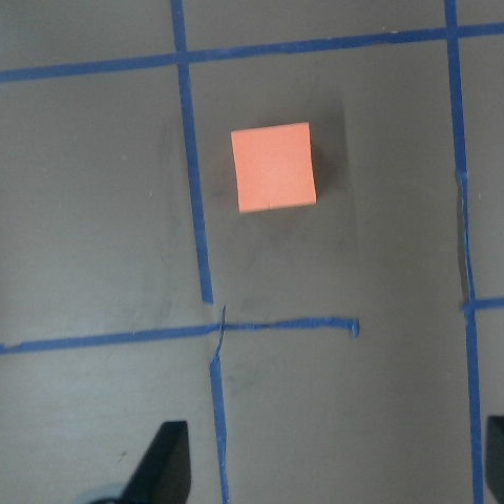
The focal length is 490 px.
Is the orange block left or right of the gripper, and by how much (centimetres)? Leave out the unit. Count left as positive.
3.3

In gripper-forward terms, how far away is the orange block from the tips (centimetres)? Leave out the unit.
22.7

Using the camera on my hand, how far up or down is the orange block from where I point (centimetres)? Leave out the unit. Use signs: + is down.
-10.7

